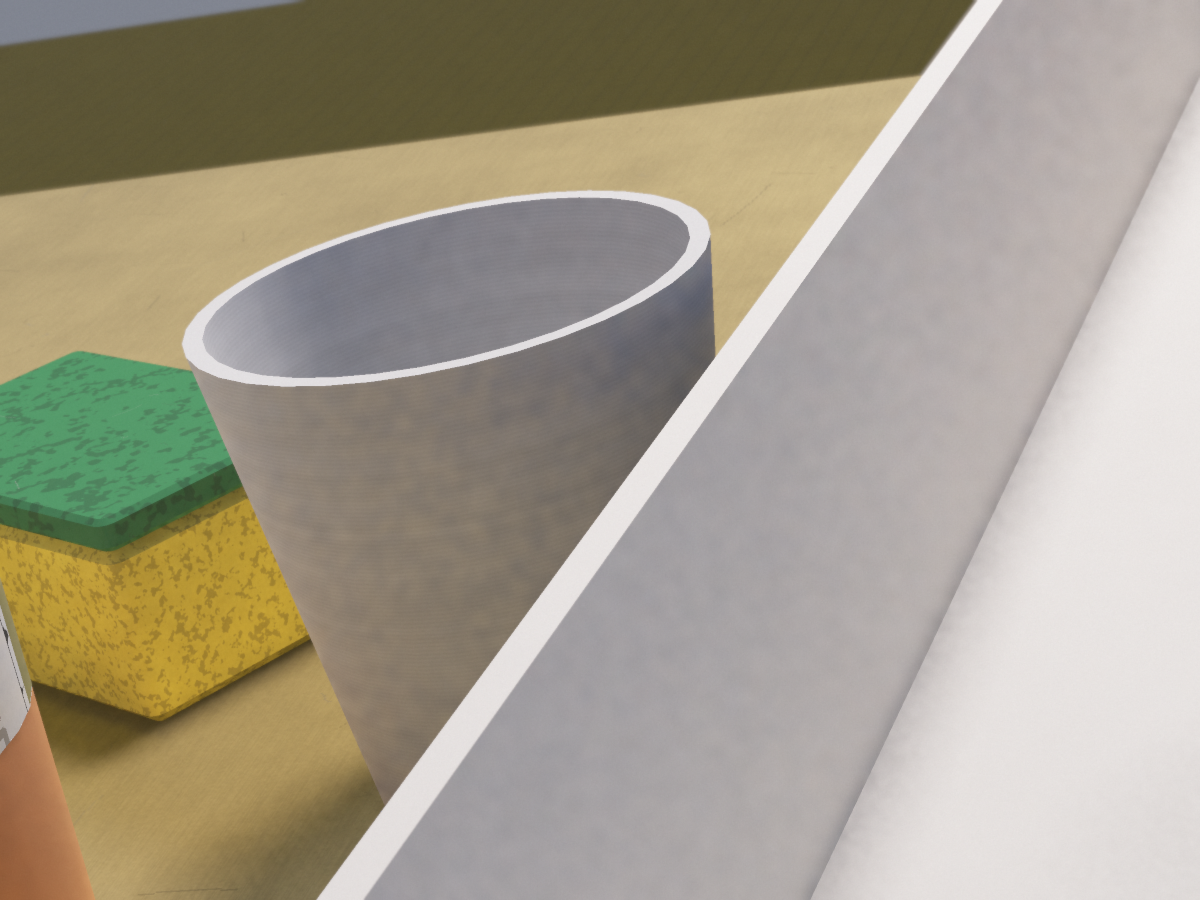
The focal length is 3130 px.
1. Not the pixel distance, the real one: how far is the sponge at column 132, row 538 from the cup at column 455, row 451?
distance from the sponge at column 132, row 538 to the cup at column 455, row 451 is roughly 10.8 centimetres
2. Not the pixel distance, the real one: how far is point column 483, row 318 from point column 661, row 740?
distance from point column 483, row 318 to point column 661, row 740 is roughly 13.7 centimetres
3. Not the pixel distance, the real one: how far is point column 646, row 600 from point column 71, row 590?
distance from point column 646, row 600 to point column 71, row 590 is roughly 18.5 centimetres
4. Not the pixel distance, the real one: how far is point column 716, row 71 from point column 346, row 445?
distance from point column 716, row 71 to point column 346, row 445 is roughly 412.1 centimetres
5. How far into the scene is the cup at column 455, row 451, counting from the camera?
The cup at column 455, row 451 appears at a camera distance of 42.8 centimetres.
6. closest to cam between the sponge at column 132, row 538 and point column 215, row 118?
Between the sponge at column 132, row 538 and point column 215, row 118, the one closer to the camera is the sponge at column 132, row 538.
